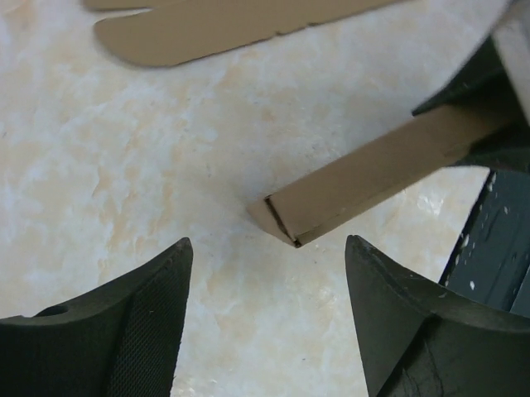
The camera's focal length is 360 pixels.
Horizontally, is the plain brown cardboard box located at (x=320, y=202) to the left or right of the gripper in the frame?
right
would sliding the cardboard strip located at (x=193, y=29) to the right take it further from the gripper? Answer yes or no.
no
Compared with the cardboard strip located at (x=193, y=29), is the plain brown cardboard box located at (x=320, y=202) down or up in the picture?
down
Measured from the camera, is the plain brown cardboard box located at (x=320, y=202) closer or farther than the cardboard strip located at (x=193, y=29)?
closer
